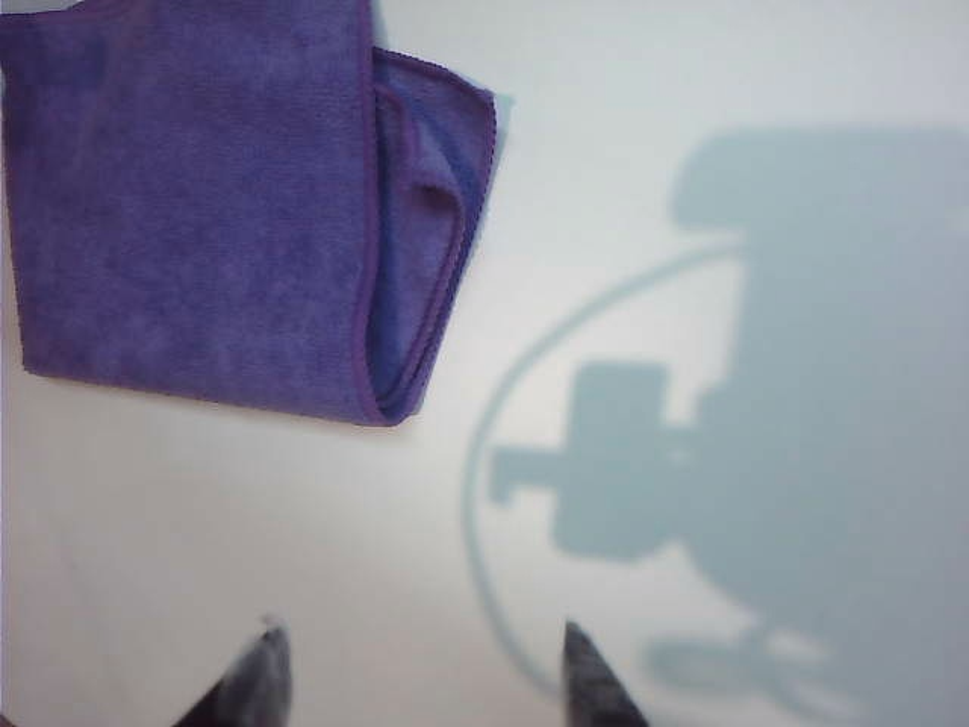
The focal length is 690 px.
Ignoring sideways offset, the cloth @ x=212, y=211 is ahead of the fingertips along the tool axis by 182 millimetres.
